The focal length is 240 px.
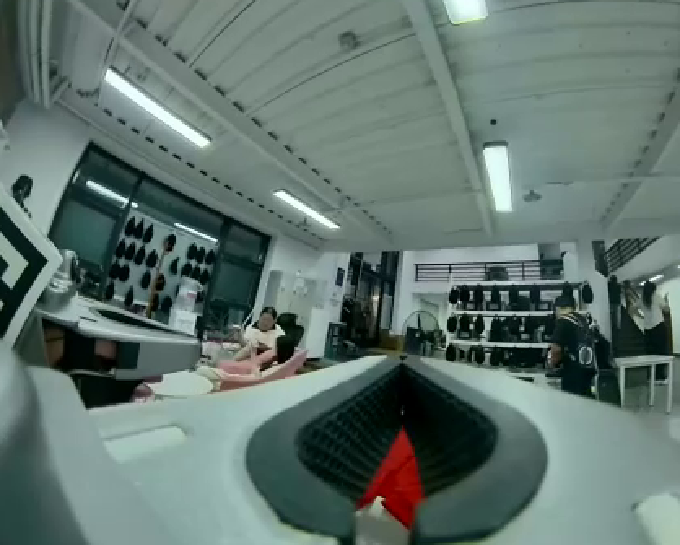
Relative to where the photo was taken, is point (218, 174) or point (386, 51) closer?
point (386, 51)

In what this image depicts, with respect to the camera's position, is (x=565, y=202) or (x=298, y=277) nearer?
(x=565, y=202)

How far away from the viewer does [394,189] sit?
3098 millimetres

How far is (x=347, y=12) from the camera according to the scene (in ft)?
3.42

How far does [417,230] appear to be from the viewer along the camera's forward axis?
4.35 meters

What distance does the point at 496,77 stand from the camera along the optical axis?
1.16 m

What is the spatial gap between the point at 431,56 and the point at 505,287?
2.94m

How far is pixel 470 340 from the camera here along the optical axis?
3.07m

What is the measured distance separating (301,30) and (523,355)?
4.22 m

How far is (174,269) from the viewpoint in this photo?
3.81 metres

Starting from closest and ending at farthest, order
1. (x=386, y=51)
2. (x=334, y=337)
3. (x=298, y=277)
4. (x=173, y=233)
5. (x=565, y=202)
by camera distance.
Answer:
(x=386, y=51) → (x=565, y=202) → (x=173, y=233) → (x=298, y=277) → (x=334, y=337)

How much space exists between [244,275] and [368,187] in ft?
9.84

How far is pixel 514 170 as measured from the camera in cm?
206.3

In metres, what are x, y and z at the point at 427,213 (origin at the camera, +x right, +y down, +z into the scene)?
(1.347, -0.912, 3.594)

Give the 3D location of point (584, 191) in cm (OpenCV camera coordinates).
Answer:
(297.4, -93.7, 195.7)

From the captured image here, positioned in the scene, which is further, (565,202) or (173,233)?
(173,233)

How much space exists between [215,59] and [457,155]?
242.1 cm

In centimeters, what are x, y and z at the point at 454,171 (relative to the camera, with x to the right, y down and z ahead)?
(126.4, -113.5, 239.7)

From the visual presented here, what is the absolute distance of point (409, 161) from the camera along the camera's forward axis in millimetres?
2437

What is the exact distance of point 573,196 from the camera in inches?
83.97

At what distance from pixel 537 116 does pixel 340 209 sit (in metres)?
2.78

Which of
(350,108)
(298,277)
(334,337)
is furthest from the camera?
(334,337)

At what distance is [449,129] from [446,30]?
932 mm
